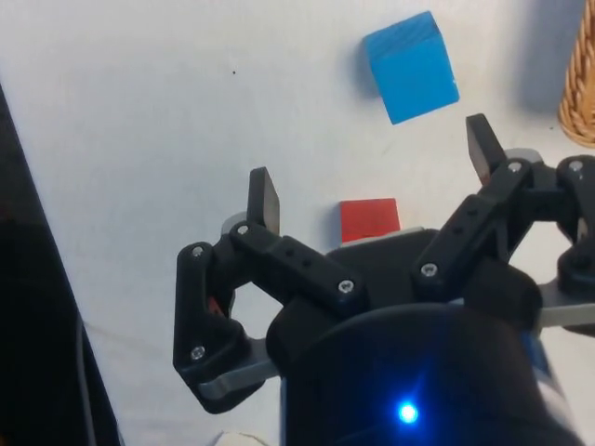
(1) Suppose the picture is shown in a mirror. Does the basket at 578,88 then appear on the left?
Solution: yes
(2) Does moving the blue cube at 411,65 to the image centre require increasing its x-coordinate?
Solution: no
